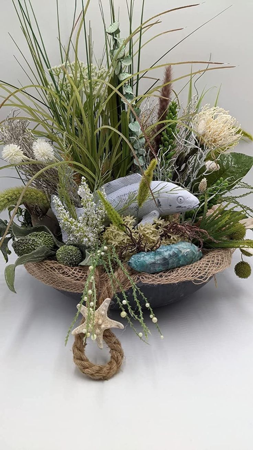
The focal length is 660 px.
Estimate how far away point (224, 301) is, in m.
1.212
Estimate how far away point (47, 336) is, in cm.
110.4
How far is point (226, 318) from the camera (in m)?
1.151
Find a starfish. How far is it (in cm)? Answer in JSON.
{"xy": [96, 322], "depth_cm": 99.5}
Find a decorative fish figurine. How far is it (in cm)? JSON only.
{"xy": [150, 207], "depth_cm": 111.2}
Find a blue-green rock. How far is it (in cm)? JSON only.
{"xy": [165, 257], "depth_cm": 102.7}
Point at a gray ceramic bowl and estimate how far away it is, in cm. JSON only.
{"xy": [154, 293], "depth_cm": 105.5}
